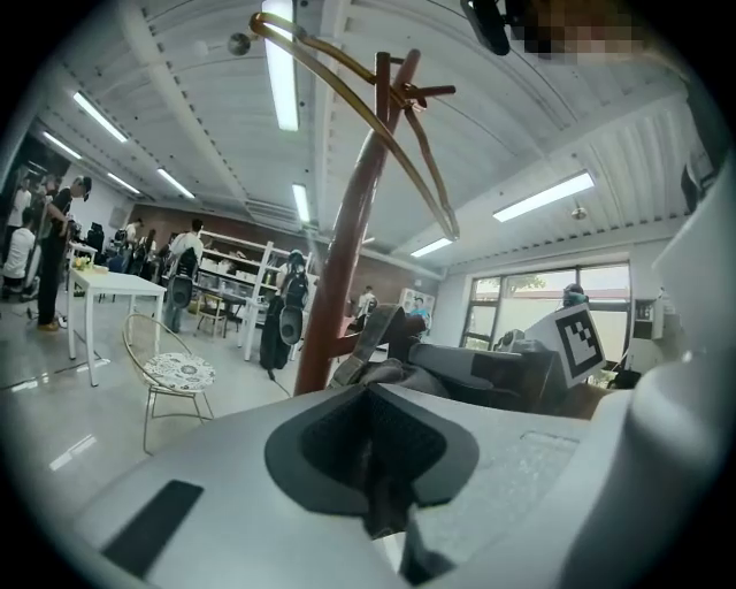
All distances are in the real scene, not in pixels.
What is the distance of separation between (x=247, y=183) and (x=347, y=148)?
234.9 cm

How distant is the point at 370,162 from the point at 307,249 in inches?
174.34

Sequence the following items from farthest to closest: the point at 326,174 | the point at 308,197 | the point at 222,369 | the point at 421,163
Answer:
the point at 308,197
the point at 326,174
the point at 421,163
the point at 222,369

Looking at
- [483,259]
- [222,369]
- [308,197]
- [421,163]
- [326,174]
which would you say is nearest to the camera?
[222,369]

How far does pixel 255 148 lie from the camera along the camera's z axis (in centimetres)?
182.0

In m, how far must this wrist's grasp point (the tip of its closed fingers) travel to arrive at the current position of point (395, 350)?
0.056

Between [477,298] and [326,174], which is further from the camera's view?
[477,298]

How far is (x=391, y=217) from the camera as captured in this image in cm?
320.7

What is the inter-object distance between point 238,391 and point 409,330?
1882mm

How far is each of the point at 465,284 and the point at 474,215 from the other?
2239 mm

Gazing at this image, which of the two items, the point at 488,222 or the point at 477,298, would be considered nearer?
the point at 488,222

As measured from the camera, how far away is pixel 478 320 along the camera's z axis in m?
3.873

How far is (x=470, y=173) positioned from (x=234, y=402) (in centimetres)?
339.6

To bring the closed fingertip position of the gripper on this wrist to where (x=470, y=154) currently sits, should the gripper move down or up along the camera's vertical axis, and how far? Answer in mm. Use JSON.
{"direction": "up", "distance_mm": 1567}

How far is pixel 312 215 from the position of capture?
3673mm

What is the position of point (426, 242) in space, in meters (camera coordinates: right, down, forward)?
(1.353, -1.227, 3.811)

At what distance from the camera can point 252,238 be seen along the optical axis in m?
3.736

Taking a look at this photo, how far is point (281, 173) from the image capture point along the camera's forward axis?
2.369m

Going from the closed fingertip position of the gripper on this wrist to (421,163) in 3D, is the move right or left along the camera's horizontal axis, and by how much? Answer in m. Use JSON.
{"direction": "right", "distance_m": 0.645}

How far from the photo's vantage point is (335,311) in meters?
0.148

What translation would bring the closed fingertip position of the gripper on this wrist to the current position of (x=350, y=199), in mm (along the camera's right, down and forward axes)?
(-25, -148, 48)

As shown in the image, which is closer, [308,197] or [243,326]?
[243,326]

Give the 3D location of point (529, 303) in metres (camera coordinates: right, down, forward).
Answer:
(3.363, 0.168, 2.834)

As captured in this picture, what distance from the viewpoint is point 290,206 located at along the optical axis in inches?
135.20

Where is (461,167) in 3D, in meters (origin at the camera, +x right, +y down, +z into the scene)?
(1.102, -1.499, 1.616)

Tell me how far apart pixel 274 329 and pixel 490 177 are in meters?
3.162

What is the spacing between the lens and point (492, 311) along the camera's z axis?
3.579m
